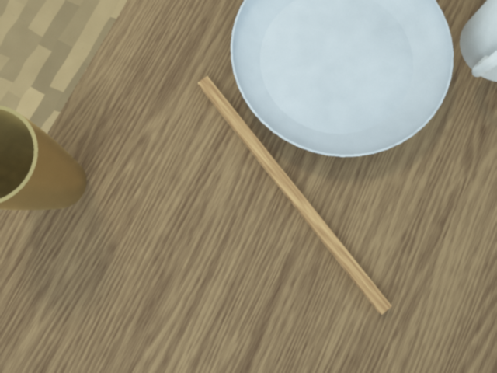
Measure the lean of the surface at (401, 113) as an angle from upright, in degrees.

about 64 degrees

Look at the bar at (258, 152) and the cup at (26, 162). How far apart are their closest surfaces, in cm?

about 13.3 cm

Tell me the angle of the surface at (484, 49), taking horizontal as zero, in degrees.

about 89 degrees

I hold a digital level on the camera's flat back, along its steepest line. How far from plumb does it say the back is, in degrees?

about 80 degrees

